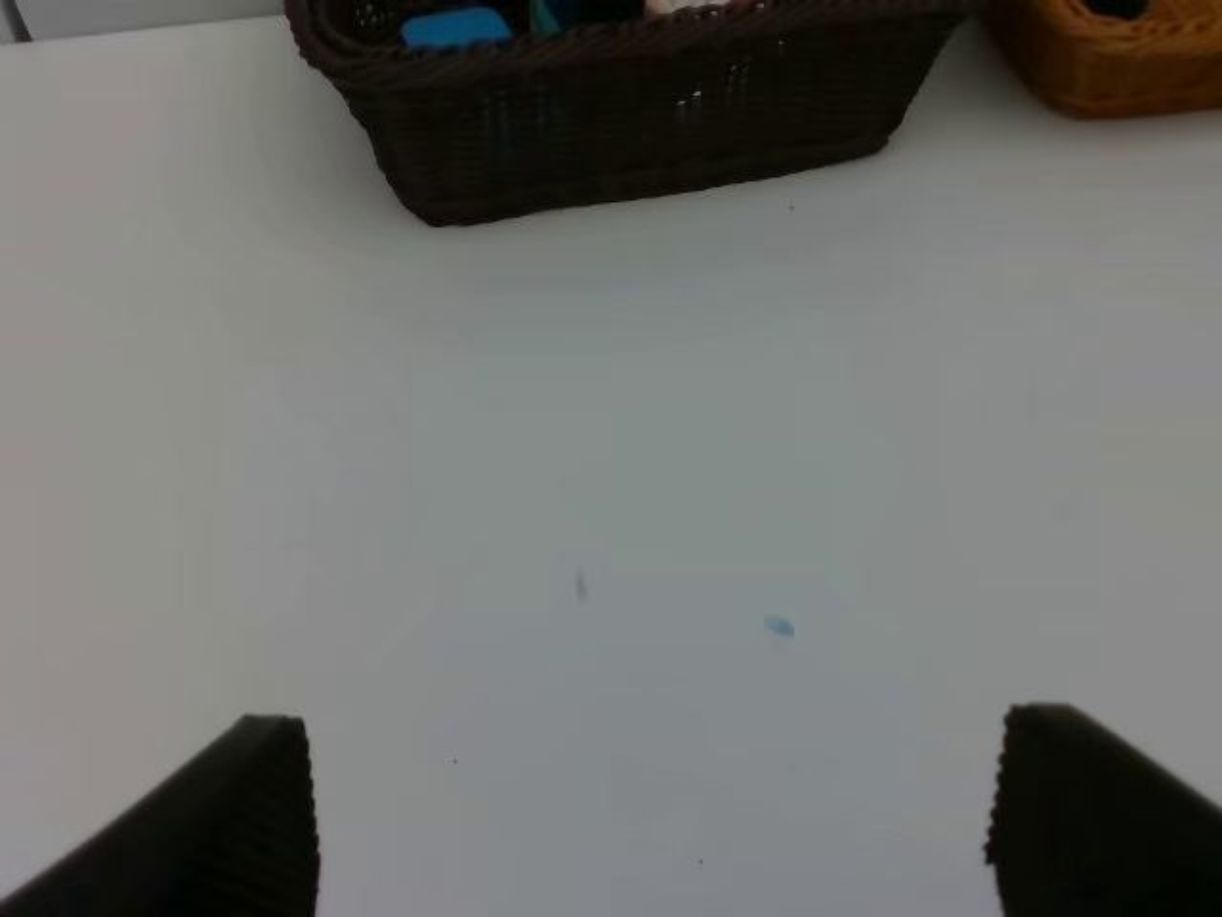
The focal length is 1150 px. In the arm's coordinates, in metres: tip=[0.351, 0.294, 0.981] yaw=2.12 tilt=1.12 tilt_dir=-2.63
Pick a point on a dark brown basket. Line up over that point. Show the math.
Dark brown basket: at (631, 134)
Where the gripper would land: below the image
Gap right in the image: about 0.019 m
Gap up in the image: about 0.387 m
Image right, in the arm's axes = (cos(yaw), sin(yaw)) = (cos(2.12), sin(2.12)) = (-0.522, 0.853)
Image up, in the arm's axes = (-sin(yaw), cos(yaw)) = (-0.853, -0.522)
Move = gap right * image right + gap up * image up = 0.019 * (-0.522, 0.853) + 0.387 * (-0.853, -0.522) = (-0.340, -0.186) m
Goal = tip + move = (0.351, 0.294) + (-0.340, -0.186) = (0.011, 0.108) m
Distance to move = sqrt((-0.340)^2 + (-0.186)^2) = 0.388 m
Already lined up (within 0.02 m)? 0.388 >= 0.02, so no
